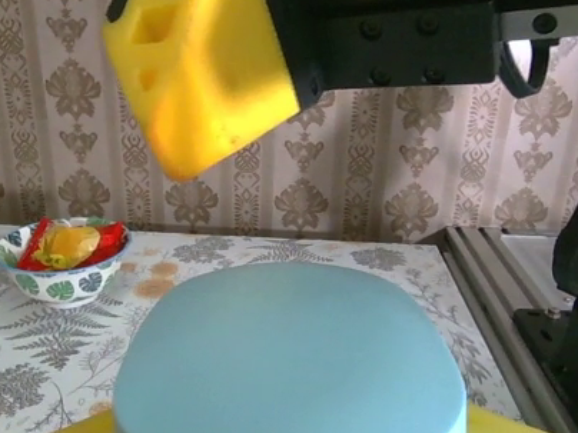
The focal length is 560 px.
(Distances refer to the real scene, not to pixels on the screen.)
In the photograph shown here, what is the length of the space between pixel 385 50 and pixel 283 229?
57.7cm

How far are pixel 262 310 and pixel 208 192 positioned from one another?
0.647 m

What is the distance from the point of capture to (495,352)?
0.472 meters

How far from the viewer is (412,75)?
0.160 m

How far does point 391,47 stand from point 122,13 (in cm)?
7.4

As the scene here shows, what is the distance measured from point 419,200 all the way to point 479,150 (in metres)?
0.094

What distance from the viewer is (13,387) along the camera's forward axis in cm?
40.4

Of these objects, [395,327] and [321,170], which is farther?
[321,170]

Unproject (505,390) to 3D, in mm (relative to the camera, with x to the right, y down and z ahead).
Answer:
(166, 134, 425)

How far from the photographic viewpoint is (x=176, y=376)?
0.061 metres

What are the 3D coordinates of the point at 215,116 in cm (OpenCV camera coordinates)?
(-1.6, -2.2, 12.0)

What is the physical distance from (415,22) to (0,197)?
2.337 feet

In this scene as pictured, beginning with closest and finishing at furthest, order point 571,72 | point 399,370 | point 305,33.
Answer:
point 399,370
point 305,33
point 571,72

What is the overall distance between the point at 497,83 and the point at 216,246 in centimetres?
37.9

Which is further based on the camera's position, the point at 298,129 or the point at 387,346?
the point at 298,129

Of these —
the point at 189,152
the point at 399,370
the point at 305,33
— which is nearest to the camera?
the point at 399,370

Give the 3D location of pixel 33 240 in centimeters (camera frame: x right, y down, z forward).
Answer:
(-24.2, 2.3, 52.4)

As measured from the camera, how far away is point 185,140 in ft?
0.367

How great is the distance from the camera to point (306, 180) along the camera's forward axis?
704 mm

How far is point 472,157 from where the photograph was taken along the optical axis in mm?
688

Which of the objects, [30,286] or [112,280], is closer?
[30,286]

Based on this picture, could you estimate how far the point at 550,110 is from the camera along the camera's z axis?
26.21 inches

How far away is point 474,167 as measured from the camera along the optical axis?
2.272 feet
